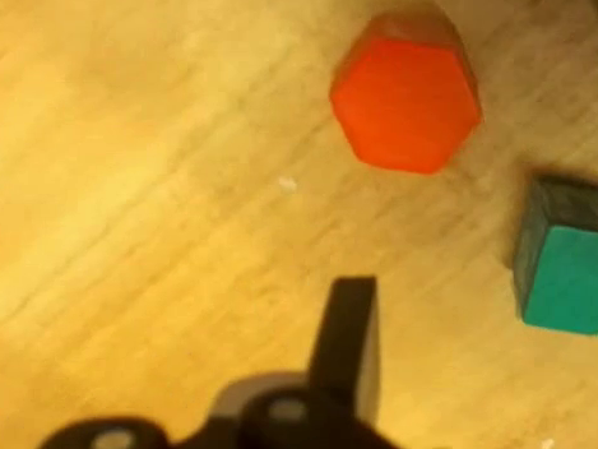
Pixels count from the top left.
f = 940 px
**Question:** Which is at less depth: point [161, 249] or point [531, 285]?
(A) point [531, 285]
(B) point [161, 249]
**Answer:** A

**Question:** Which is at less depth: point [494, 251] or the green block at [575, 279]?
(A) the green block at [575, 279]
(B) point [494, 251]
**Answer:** A

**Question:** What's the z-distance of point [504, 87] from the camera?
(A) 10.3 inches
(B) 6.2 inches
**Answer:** A

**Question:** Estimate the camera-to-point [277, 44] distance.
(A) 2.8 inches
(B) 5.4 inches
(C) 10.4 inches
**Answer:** C

